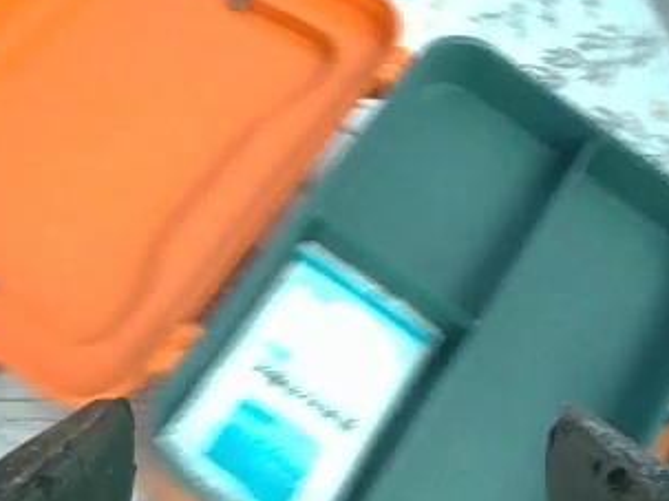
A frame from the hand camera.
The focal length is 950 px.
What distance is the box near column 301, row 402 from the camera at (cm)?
34 centimeters.
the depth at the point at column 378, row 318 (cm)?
35 centimeters.
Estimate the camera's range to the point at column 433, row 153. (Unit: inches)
16 inches.
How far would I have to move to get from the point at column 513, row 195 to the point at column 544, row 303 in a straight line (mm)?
48 millimeters.
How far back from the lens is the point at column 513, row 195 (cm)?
40 centimeters.
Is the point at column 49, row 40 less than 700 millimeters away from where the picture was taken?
Yes.
